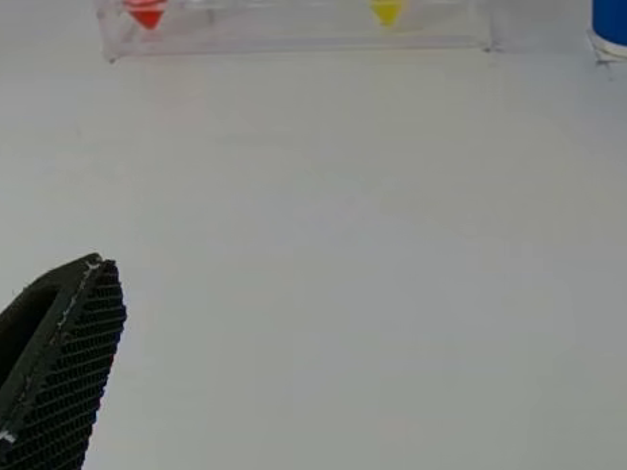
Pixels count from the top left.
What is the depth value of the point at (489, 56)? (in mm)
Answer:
524 millimeters.
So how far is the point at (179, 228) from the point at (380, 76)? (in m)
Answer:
0.177 meters.
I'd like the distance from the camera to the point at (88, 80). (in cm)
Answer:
53.2 centimeters.
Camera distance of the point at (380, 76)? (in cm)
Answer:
51.1 centimeters.
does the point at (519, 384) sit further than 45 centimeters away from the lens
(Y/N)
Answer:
N.
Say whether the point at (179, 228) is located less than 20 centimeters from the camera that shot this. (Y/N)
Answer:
N.
